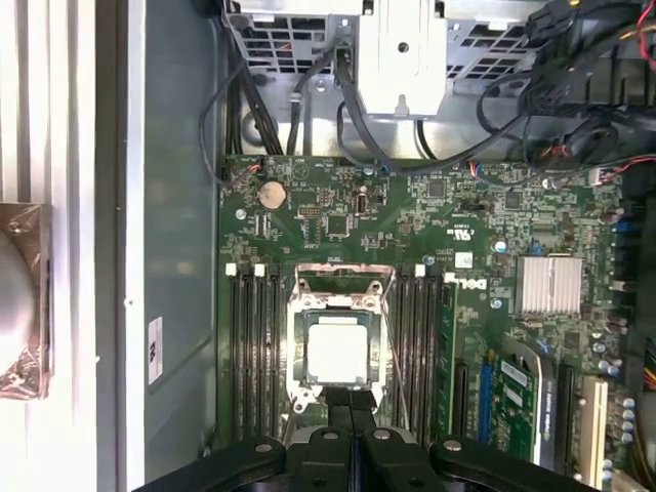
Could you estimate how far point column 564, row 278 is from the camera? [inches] Approx. 11.9 inches
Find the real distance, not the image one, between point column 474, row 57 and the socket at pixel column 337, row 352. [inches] Approx. 9.0 inches
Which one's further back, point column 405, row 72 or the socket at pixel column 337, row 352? The socket at pixel column 337, row 352
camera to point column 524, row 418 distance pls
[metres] Approx. 0.254 metres
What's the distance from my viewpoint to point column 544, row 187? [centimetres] Approx. 31.0 centimetres
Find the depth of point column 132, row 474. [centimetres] Approx. 16.1 centimetres
